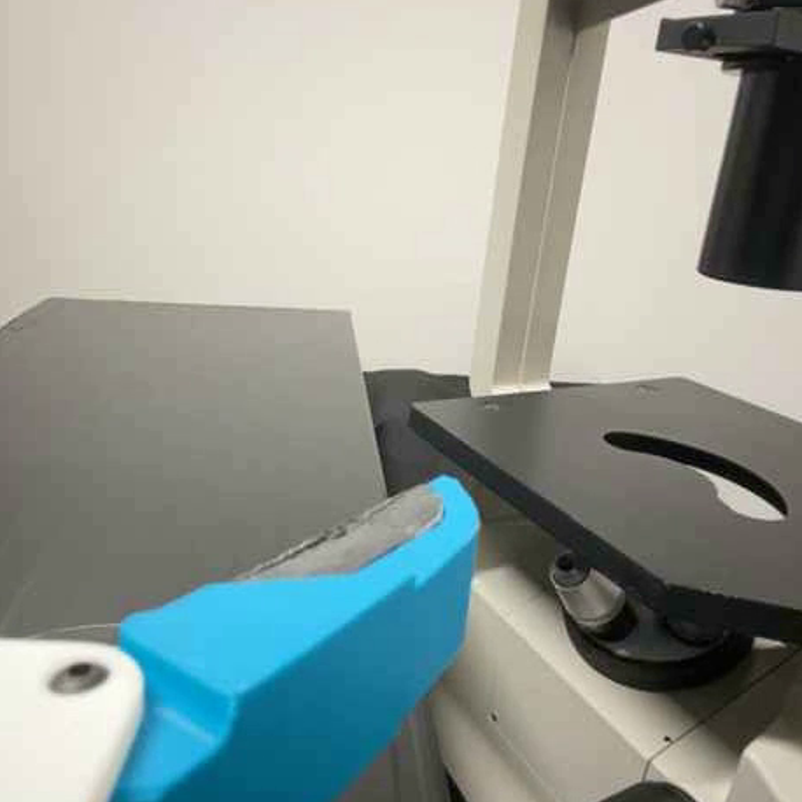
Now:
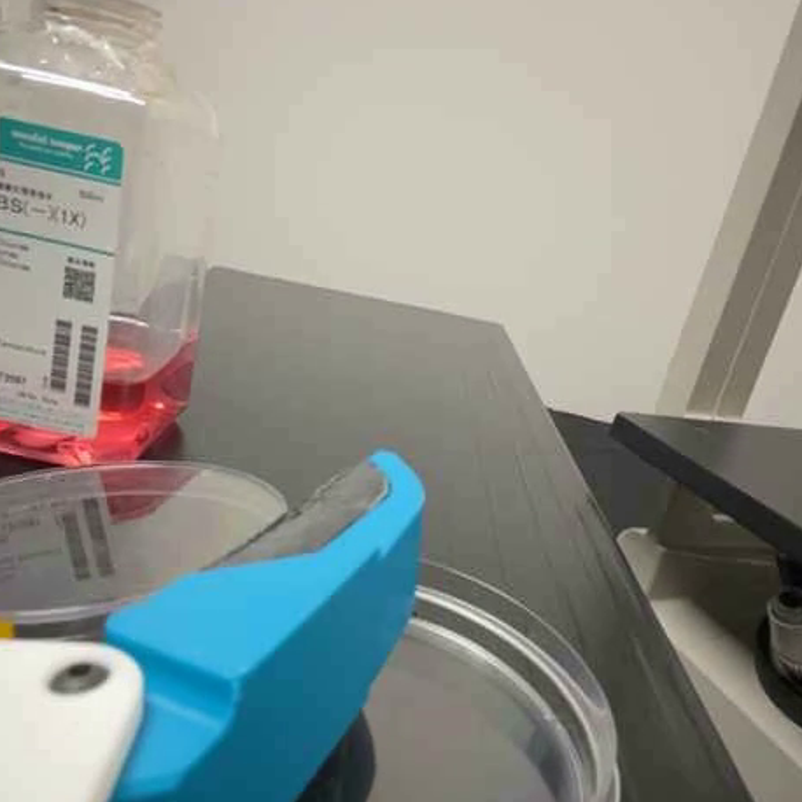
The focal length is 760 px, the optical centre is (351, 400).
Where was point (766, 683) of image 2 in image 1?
[573, 638]
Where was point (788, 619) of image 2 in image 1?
[565, 582]
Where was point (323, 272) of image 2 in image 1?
[188, 274]
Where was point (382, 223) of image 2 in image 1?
[239, 217]
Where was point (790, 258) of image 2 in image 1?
[560, 227]
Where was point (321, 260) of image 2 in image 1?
[184, 262]
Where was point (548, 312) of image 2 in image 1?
[417, 281]
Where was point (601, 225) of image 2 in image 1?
[452, 189]
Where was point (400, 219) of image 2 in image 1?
[256, 211]
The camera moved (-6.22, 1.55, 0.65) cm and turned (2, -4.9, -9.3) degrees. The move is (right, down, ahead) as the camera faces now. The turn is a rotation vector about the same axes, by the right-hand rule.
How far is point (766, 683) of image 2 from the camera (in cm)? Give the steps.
Match in image 1: (573, 638)
Lens distortion: small
Corrected for the turn = (573, 638) rotated by (-2, 4.9, 9.3) degrees = (603, 714)
Disparity in x = 603 − 766 = -163 px
Pixels from centre = 603 − 351 = 252 px
Depth = (focal length × move right − pixels from centre × move ahead) / disparity = (760 × (-6.22) − 252 × 0.65) / (-163) = (-4727.2 − 163.8) / (-163) = -4891 / (-163) = 30.0 cm
